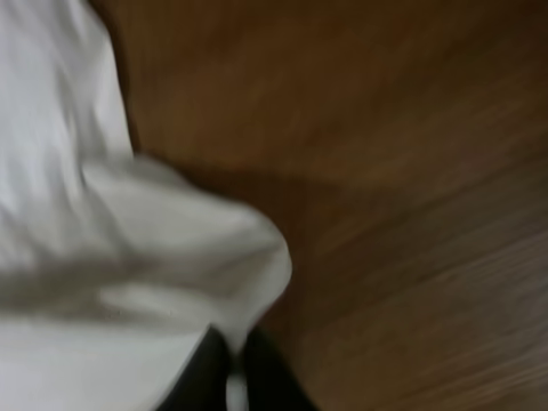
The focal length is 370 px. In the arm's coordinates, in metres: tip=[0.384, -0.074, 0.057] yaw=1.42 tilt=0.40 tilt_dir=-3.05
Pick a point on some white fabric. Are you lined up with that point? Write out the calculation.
White fabric: pixel (67, 264)
Going straight down, the gripper lands at: (259, 280)
Error right in the image ≈ -0.084 m
Error up in the image ≈ 0.005 m
Image right, in the arm's axes = (cos(yaw), sin(yaw)) = (cos(1.42), sin(1.42)) = (0.150, 0.989)
Image up, in the arm's axes = (-sin(yaw), cos(yaw)) = (-0.989, 0.150)
Move = error right × image right + error up × image up = -0.084 × (0.150, 0.989) + 0.005 × (-0.989, 0.150) = (-0.018, -0.082) m
Target = tip + move = (0.384, -0.074) + (-0.018, -0.082) = (0.366, -0.156) m
Distance to move = √((-0.018)² + (-0.082)²) = 0.084 m
Lined up (within 0.02 m)? 0.084 ≥ 0.02, so no
